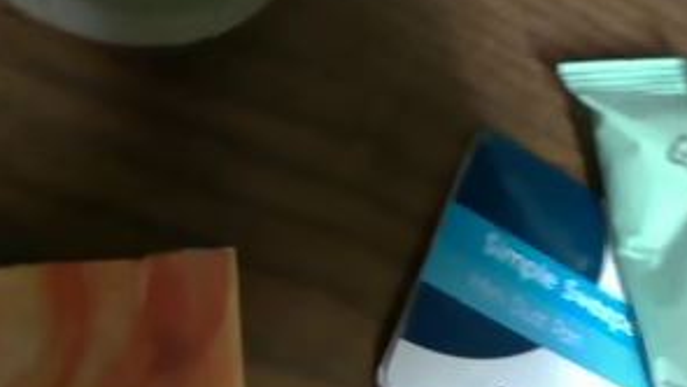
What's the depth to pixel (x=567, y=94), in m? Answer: 0.181 meters
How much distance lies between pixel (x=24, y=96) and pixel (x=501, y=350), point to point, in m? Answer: 0.102 meters
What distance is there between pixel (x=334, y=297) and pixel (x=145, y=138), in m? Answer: 0.046 meters
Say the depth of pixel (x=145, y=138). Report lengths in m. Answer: 0.151 meters
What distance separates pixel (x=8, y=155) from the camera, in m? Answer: 0.144 meters
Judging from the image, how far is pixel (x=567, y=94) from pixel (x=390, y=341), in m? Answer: 0.076 meters
